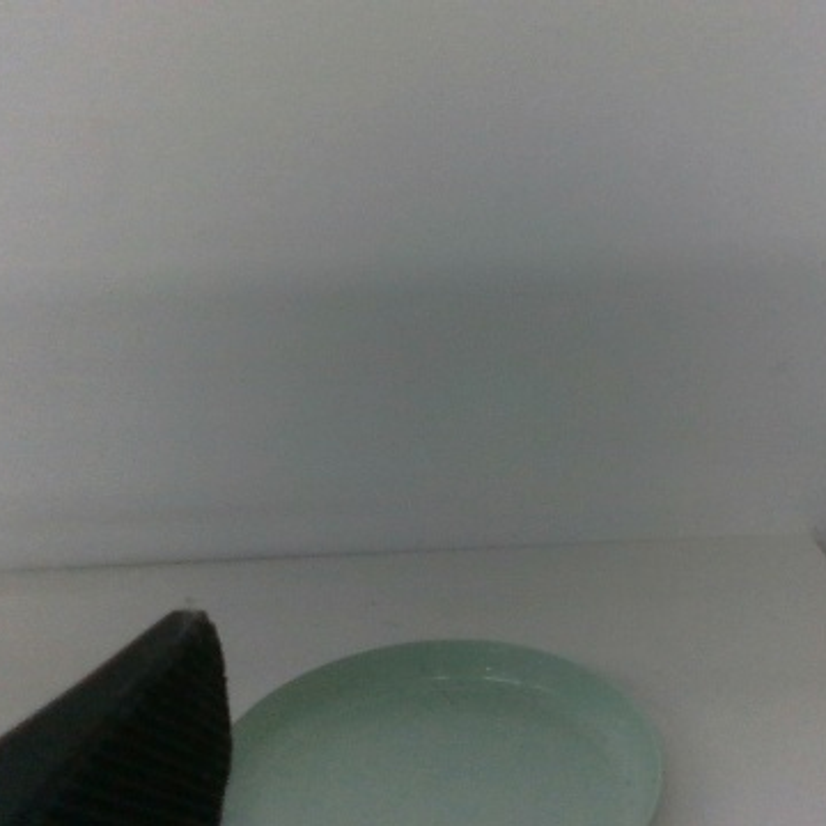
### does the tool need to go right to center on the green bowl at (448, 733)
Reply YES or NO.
NO

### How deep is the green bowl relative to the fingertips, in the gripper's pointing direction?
Around 29.9 centimetres forward.

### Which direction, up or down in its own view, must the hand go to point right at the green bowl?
Go down.

